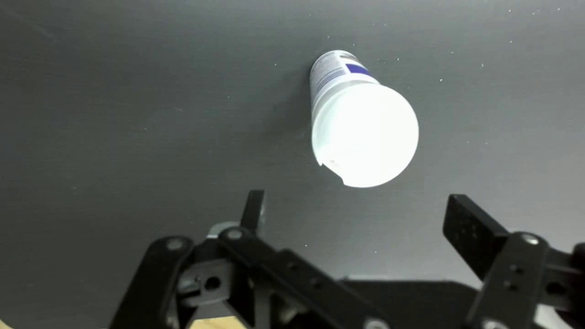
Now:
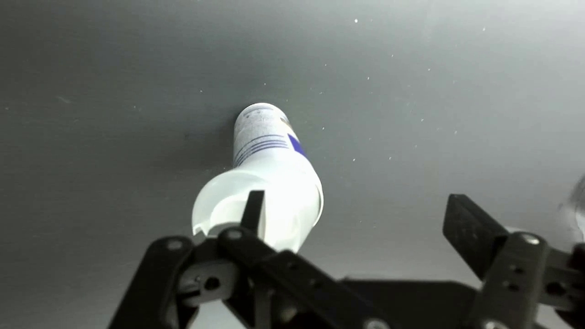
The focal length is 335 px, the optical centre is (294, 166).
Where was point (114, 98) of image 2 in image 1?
[211, 94]
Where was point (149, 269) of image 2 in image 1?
on the gripper
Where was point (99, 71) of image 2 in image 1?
[194, 76]
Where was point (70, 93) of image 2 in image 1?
[179, 101]
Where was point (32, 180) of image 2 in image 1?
[176, 178]
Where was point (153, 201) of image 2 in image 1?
[266, 172]
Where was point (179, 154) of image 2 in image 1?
[274, 125]
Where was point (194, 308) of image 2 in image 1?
on the gripper
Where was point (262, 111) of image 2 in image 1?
[330, 60]
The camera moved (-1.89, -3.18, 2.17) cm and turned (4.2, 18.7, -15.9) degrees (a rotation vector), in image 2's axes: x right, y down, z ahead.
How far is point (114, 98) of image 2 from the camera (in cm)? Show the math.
In image 1: (211, 94)
Lens distortion: small
Without the rotation = (211, 94) rotated by (-4.2, -18.7, 15.9) degrees = (108, 73)
Disparity in y = 73 - 98 = -25 px
Pixels from centre = 73 - 166 = -93 px
Depth = (focal length * move down - pixels from centre * move ahead) / disparity = (335 * (-3.18) - (-93) * 2.17) / (-25) = (-1065.3 - (-201.81)) / (-25) = -863.49 / (-25) = 34.5 cm
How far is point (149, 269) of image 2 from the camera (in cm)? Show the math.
In image 1: it moves with the camera, so can't triangulate
Depth ≈ 9.5 cm
